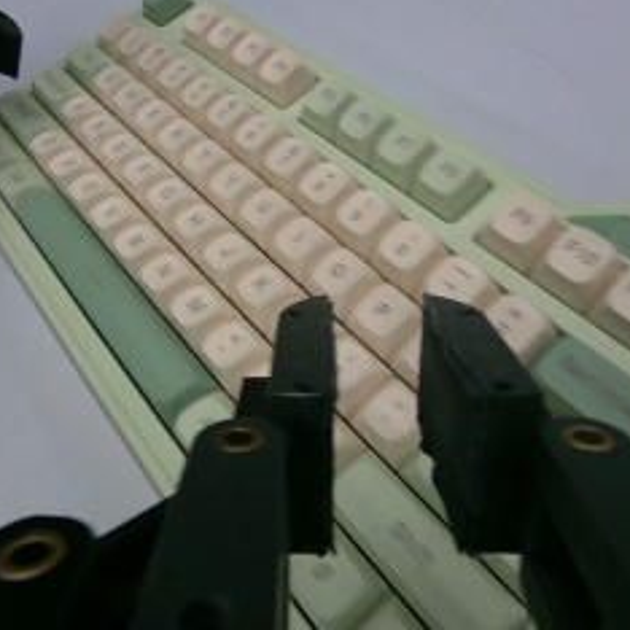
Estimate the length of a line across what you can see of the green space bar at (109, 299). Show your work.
Physical size: about 1.7 cm
Opposite edges: (87, 316), (131, 283)
Size in pixels = sqrt((131 - 87)^2 + (316 - 283)^2) = 55 px
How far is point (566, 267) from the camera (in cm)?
15.3
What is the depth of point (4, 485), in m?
0.187
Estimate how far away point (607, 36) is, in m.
0.258
